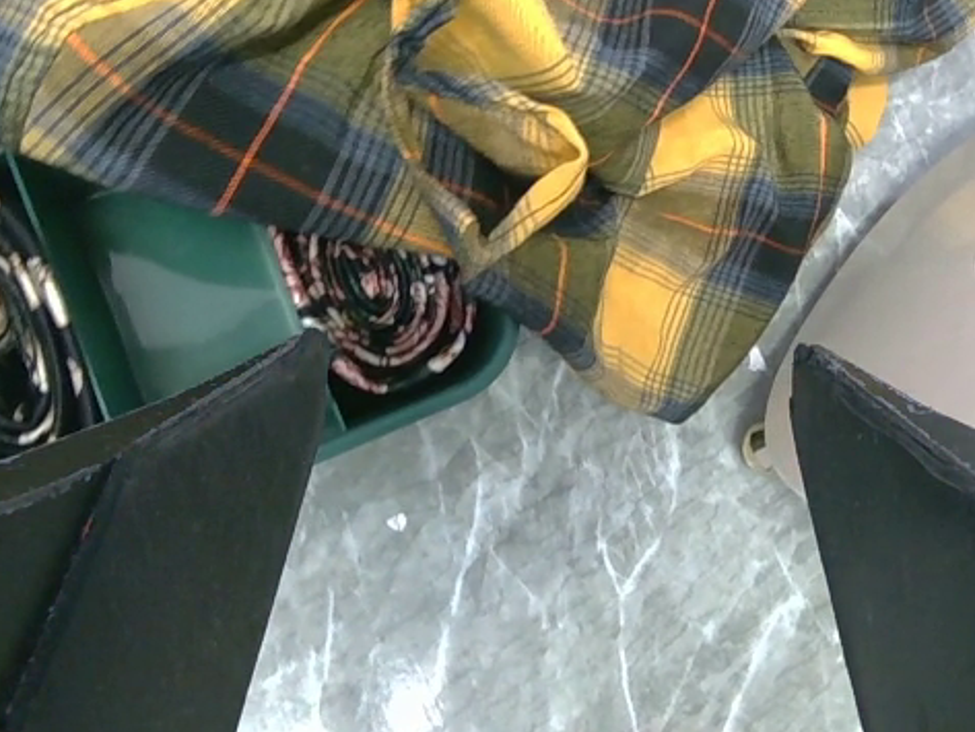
Distance from the fingertips to the plaid cloth at column 516, row 31: 12 cm.
